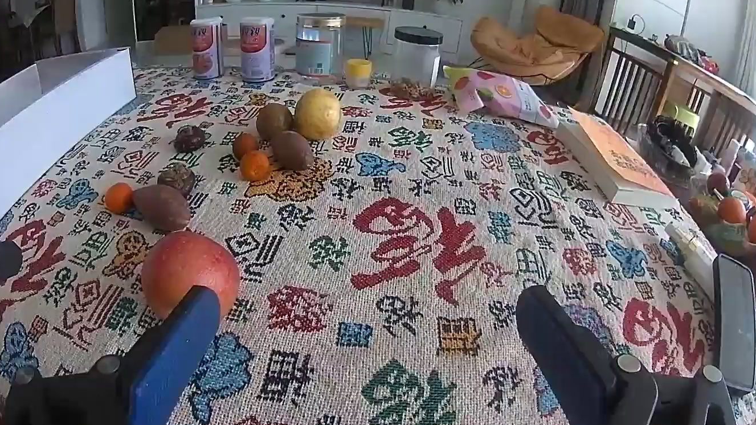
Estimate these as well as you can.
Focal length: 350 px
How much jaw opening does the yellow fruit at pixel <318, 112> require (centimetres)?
5.6 cm
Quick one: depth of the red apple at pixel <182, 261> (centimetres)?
18.8 cm
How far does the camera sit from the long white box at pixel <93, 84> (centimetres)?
41.2 cm
